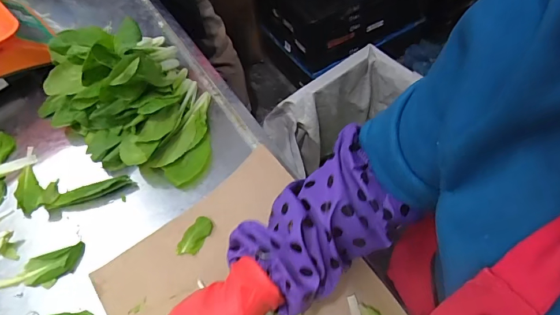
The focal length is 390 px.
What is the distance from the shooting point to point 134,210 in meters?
0.551

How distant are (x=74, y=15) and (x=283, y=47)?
740mm

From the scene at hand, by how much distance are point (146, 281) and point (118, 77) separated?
0.265m

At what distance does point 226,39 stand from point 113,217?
2.564 feet

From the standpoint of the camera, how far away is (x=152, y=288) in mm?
485

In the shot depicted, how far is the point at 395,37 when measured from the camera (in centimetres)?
153.4

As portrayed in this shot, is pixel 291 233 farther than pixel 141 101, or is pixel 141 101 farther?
pixel 141 101

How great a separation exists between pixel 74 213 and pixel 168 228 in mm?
147

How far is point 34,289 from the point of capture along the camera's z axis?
0.494 meters

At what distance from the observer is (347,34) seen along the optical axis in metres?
1.384

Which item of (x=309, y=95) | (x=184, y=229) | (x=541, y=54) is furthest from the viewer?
(x=309, y=95)

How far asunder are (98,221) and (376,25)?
1202 mm

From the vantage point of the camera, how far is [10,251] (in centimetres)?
52.5

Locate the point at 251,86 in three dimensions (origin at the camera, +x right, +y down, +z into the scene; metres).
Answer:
(-0.123, -0.306, 1.664)

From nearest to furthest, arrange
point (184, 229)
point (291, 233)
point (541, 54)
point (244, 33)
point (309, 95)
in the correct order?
point (541, 54)
point (291, 233)
point (184, 229)
point (309, 95)
point (244, 33)

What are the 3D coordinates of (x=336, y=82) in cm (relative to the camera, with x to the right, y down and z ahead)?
(13.3, -17.7, 91.8)

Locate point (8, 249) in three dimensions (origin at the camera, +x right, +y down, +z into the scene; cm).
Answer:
(-36.8, 12.5, 52.5)

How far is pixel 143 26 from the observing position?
0.758m

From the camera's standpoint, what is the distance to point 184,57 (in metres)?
0.687

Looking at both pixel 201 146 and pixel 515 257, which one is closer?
pixel 515 257

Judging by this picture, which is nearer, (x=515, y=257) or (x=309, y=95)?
(x=515, y=257)

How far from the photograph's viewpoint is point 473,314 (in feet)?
0.743

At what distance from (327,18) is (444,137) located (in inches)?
43.88
